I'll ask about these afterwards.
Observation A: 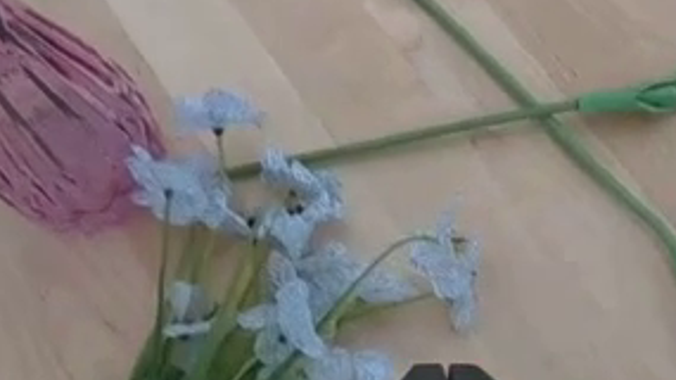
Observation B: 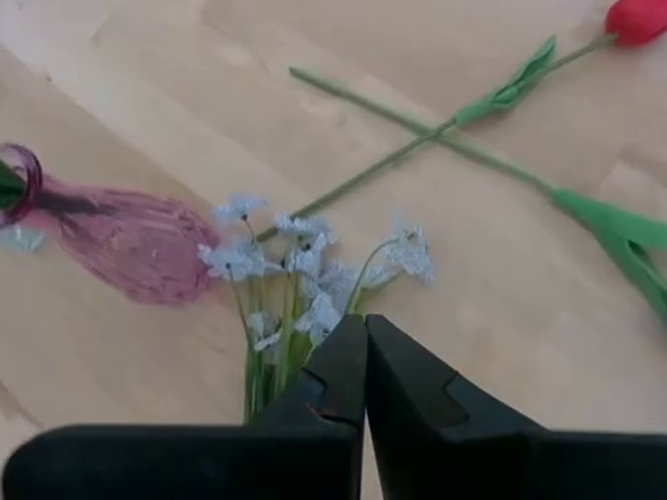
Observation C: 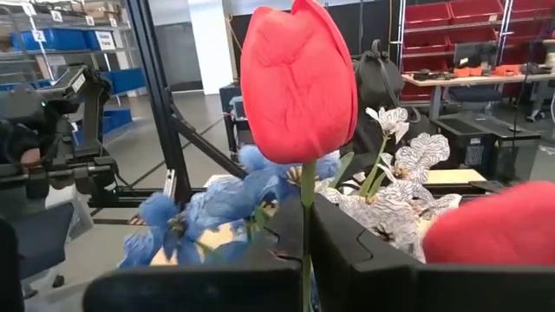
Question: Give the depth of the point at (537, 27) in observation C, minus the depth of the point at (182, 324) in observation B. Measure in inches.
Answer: 119.8 inches

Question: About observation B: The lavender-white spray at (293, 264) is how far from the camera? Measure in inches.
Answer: 10.4 inches

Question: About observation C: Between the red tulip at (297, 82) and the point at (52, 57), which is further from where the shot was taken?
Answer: the point at (52, 57)

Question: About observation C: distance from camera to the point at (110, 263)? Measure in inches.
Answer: 69.8 inches

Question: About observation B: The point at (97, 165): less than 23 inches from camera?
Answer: yes

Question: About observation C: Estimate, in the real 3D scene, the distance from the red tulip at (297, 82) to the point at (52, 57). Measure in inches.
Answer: 161.5 inches

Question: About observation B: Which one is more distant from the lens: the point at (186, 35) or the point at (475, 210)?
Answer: the point at (186, 35)

